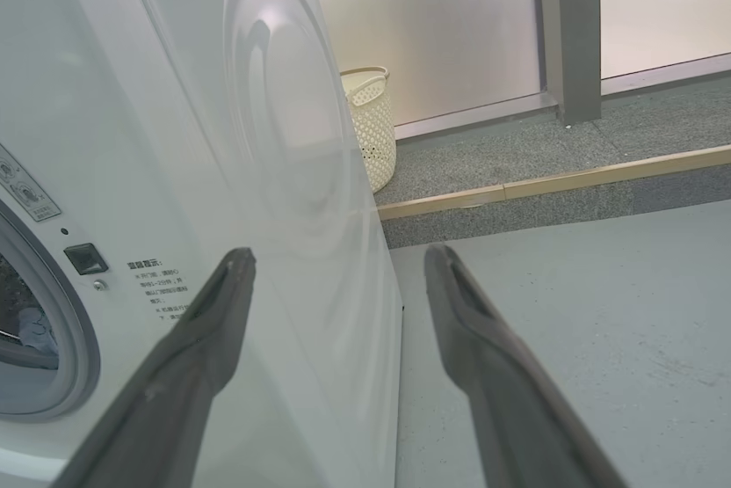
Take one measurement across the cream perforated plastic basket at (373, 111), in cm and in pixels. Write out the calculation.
Physical size ~ 25.2 cm
Opposite edges: (363, 68), (390, 177)
Size in the image = sqrt((390 - 363)**2 + (177 - 68)**2) = 112 px
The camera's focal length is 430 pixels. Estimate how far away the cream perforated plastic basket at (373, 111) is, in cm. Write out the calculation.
Depth = focal length * physical size / size in the image = 430 * 25.2 / 112 = 96.8 cm
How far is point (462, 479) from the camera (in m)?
0.55
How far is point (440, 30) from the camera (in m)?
1.05
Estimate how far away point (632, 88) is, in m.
1.02
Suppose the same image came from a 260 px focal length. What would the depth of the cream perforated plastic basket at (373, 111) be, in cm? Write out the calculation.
Depth = focal length * physical size / size in the image = 260 * 25.2 / 112 = 58.5 cm
